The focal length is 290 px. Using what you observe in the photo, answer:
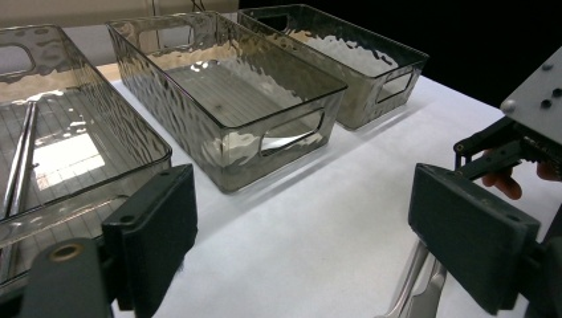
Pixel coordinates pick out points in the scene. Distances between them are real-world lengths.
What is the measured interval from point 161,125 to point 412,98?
15.22 inches

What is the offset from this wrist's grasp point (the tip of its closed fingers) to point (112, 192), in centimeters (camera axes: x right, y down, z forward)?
(-11.0, 1.2, 5.6)

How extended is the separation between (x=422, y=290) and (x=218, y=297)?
0.507 feet

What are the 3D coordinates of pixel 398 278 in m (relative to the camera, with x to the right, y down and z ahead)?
(0.093, 0.095, 0.226)

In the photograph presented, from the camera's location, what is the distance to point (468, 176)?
22.4 cm

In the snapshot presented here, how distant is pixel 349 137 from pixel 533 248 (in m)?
0.307

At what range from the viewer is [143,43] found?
1.260ft

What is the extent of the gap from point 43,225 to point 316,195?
20.7 cm

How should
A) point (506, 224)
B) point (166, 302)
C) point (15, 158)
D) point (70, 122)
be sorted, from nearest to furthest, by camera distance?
point (506, 224) < point (166, 302) < point (15, 158) < point (70, 122)

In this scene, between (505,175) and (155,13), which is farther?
(155,13)

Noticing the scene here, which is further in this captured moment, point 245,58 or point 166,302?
point 245,58

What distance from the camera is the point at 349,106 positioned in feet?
1.179

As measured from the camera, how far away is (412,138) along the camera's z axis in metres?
0.381

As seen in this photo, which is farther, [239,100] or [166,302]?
[239,100]

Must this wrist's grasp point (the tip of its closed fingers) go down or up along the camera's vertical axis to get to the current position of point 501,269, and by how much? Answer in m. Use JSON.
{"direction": "down", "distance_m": 0.017}

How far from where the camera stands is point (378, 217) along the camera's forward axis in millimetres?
270

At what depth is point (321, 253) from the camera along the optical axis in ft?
0.769

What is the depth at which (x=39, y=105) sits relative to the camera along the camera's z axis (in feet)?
1.057

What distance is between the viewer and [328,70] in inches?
14.18

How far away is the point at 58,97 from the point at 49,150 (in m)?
0.099

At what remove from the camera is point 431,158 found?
1.156ft

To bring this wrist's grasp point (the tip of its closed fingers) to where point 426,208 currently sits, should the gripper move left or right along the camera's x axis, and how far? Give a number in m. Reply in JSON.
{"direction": "right", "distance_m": 0.034}

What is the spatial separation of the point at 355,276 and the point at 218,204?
12.9 cm

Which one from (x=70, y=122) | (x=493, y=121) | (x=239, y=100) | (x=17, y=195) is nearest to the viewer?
(x=17, y=195)

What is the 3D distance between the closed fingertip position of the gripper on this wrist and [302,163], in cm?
20.1

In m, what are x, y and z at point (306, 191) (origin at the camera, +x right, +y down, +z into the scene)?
(0.025, 0.032, 0.284)

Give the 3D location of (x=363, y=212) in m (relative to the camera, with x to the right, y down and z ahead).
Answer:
(0.078, 0.051, 0.273)
